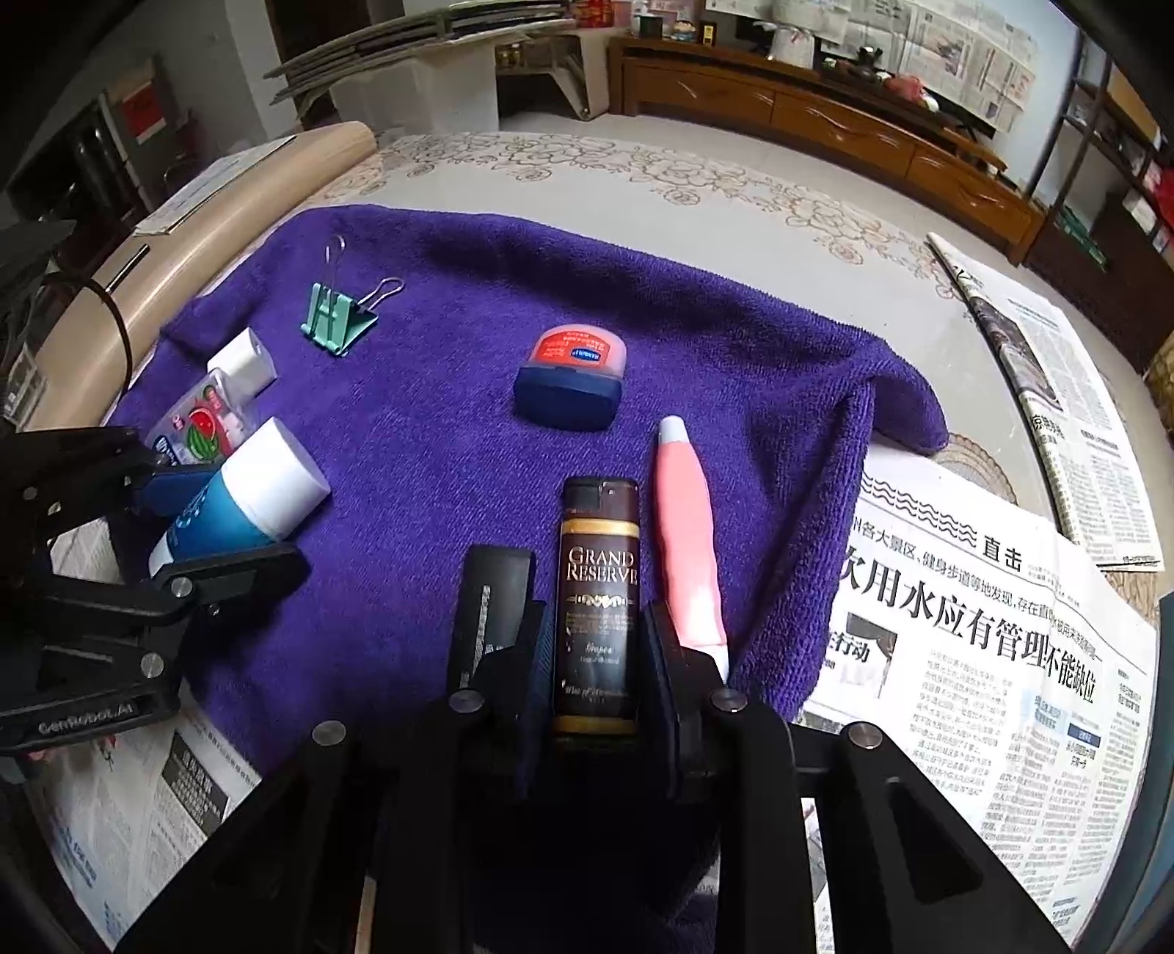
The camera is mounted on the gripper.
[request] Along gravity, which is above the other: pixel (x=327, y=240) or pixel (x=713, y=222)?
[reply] It's pixel (x=327, y=240).
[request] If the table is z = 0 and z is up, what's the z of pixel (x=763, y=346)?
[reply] It's 0.8 inches up.
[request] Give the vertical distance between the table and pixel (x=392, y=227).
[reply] It's 1.1 inches up.
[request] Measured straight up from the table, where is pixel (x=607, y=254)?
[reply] It's 1.3 inches up.
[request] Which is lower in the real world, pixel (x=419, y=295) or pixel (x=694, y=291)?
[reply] It's pixel (x=419, y=295).
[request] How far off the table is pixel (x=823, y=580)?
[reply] It's 1.2 inches up.
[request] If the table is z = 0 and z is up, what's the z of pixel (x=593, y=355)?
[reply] It's 0.8 inches up.
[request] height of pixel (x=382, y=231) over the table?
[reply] Its height is 1.0 inches.
